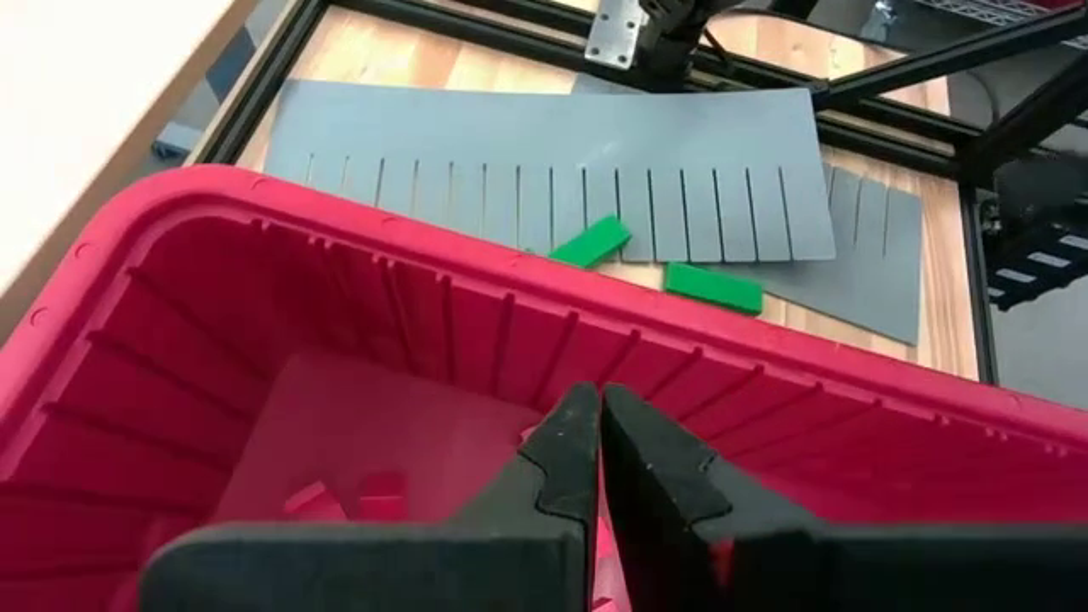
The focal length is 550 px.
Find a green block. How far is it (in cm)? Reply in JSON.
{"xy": [716, 288], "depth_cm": 49.8}
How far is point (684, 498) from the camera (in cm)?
6.4
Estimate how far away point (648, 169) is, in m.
0.54
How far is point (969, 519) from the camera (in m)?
0.38
